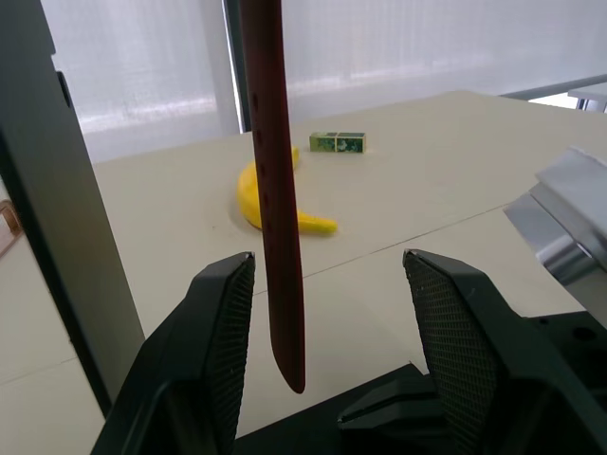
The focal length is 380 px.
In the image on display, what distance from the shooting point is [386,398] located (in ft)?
0.521

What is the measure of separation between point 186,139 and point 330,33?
371 mm

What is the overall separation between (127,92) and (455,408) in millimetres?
754

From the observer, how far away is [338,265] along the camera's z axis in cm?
29.1

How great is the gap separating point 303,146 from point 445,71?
1.696ft

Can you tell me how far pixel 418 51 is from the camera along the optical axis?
83.3 cm

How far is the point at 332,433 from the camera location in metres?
0.164

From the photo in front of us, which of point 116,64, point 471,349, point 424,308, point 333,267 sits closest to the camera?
point 471,349

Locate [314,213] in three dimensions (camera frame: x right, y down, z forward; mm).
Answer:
(14, -14, 372)

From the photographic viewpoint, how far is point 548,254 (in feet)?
0.330

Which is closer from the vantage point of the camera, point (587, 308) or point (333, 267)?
point (587, 308)

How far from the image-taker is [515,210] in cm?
11.6

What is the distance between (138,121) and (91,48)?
5.46 inches

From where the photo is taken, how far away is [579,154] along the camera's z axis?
0.108 meters

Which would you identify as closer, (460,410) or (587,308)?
(460,410)

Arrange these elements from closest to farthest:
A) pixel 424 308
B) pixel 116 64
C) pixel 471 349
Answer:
pixel 471 349 < pixel 424 308 < pixel 116 64

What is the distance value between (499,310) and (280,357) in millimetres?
58

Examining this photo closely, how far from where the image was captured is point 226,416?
0.067 meters

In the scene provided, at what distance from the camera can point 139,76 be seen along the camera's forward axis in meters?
0.673

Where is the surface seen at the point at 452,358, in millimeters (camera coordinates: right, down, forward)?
(29, 25, 71)

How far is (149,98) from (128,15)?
13.7 centimetres

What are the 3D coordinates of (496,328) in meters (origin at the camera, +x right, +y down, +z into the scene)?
(0.033, 0.017, 0.062)

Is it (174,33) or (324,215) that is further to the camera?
(174,33)
